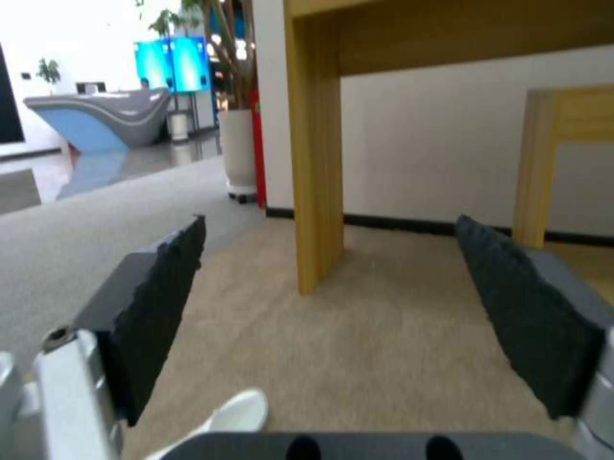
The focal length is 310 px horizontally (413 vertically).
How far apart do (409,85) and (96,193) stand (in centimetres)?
266.4

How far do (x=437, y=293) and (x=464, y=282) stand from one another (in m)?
0.118

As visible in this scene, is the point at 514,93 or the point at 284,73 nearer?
the point at 514,93

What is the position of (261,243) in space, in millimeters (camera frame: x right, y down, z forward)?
(-233, 54, 1493)

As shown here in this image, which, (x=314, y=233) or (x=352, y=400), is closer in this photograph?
(x=352, y=400)

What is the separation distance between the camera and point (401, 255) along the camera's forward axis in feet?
4.170

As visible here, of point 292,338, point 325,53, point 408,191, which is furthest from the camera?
point 408,191

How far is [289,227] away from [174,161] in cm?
285.2

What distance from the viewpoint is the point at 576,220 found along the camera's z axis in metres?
1.180

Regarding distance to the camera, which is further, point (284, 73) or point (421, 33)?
point (284, 73)

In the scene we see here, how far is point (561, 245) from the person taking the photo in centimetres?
102.4

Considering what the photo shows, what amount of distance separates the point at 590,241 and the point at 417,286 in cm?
71.5

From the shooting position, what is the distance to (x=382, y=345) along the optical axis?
0.826 m

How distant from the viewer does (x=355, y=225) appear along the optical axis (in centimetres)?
160.7

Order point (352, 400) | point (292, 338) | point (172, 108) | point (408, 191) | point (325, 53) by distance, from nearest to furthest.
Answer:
point (352, 400), point (292, 338), point (325, 53), point (408, 191), point (172, 108)

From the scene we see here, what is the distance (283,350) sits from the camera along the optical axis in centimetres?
84.0

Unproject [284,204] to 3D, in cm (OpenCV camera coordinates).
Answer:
(-13.9, -10.5, 177.1)

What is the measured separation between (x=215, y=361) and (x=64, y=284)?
3.005 feet

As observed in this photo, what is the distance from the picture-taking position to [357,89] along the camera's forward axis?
1.483 m

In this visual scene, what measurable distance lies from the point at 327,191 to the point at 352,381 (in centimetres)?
59.5

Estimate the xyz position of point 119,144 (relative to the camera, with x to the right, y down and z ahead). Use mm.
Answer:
(-2951, -991, 4724)

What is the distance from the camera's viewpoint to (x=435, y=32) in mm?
1024

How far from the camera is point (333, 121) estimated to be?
119.1 cm
